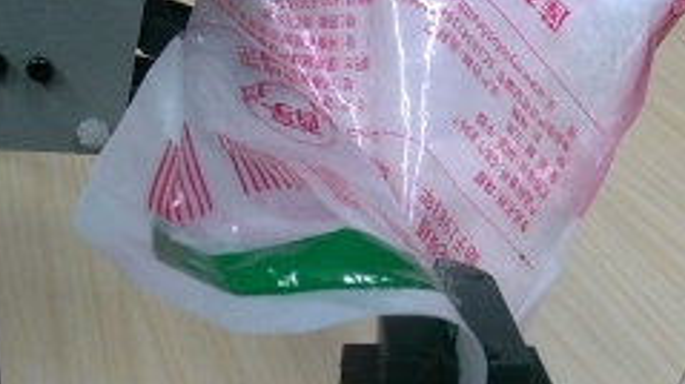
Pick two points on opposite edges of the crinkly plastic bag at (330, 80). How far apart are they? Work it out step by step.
Real span ≈ 10.1 cm
Opposite edges: (195, 9), (580, 213)
Span in the image = √((580 − 195)² + (213 − 9)²) = 436 px
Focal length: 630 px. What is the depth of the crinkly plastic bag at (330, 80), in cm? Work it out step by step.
Depth = focal length × real span / span in the image = 630 × 10.1 / 436 = 14.6 cm
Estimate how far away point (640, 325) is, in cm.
30.9
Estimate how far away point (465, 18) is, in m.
0.142
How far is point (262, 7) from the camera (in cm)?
14.1
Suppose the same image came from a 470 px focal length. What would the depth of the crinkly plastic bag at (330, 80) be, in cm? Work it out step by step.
Depth = focal length × real span / span in the image = 470 × 10.1 / 436 = 10.9 cm
